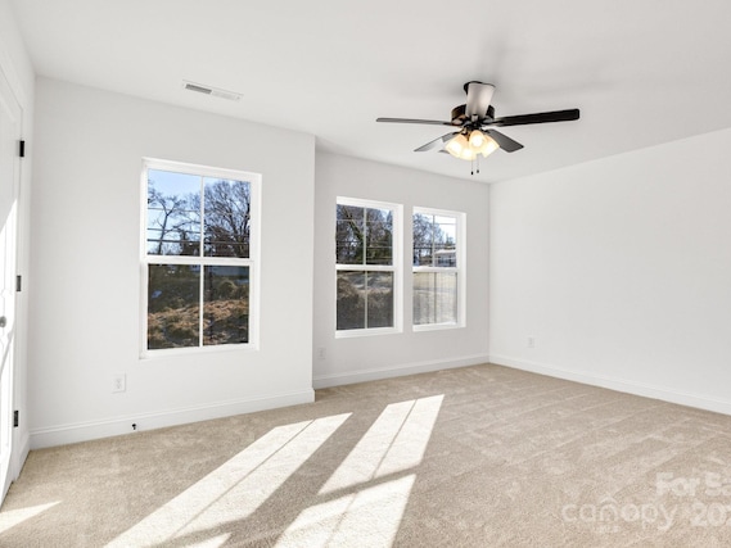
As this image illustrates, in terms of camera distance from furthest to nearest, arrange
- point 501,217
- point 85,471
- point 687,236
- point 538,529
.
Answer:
point 501,217 → point 687,236 → point 85,471 → point 538,529

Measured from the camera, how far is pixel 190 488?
240cm

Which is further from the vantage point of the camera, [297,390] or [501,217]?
[501,217]

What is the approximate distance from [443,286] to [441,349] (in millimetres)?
845

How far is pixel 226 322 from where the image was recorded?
3766mm

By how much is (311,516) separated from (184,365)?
6.16ft

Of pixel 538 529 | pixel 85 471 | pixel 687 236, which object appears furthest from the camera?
pixel 687 236

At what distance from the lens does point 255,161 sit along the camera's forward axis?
3816 millimetres

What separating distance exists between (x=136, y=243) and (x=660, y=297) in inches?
189

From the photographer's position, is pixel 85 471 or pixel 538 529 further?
pixel 85 471

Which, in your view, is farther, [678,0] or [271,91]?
[271,91]

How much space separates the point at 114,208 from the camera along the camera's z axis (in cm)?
323

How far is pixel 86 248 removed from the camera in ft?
10.3

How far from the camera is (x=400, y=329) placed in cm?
520

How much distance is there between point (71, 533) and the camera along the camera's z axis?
200 centimetres

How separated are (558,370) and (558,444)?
2.29m

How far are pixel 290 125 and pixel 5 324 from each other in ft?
8.51

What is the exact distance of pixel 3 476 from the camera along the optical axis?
7.46 ft

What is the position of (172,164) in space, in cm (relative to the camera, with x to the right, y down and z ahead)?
(-157, -89, 352)

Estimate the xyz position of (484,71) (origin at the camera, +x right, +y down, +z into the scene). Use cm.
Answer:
(79, -134, 279)

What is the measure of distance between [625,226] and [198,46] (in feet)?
14.1

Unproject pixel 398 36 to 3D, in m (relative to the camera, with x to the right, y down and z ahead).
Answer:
(0.19, -1.37, 2.44)

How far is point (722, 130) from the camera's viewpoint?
3.71 m
